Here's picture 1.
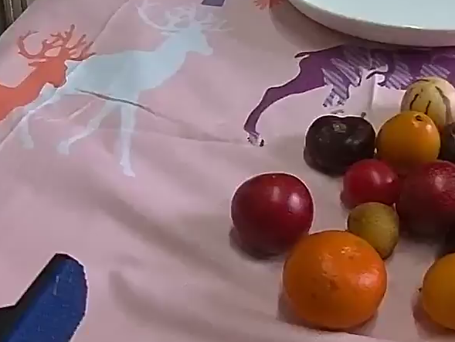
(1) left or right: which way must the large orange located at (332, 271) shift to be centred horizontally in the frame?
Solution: left
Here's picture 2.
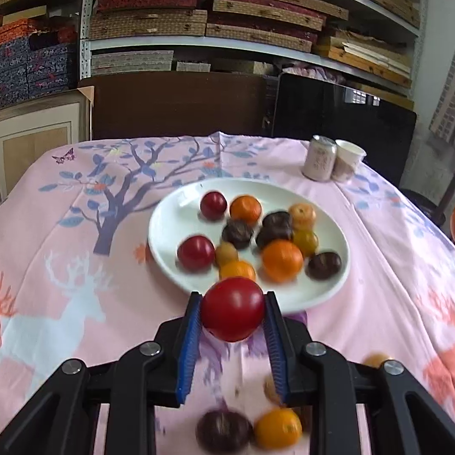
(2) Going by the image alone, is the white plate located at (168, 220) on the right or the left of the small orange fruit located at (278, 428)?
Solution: left
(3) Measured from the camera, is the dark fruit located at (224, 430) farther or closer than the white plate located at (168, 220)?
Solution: closer
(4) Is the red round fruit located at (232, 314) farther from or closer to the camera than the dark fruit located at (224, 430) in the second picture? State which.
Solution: closer
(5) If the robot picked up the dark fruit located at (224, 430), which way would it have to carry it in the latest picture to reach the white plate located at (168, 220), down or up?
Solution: up
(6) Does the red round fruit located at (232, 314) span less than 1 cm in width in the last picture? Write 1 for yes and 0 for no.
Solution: 0
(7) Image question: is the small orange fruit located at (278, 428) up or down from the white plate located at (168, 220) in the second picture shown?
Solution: down
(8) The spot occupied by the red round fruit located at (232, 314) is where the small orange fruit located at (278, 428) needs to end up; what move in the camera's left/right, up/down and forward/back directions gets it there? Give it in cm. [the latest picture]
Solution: 3.3 cm to the left, 10.5 cm up, 4.1 cm back
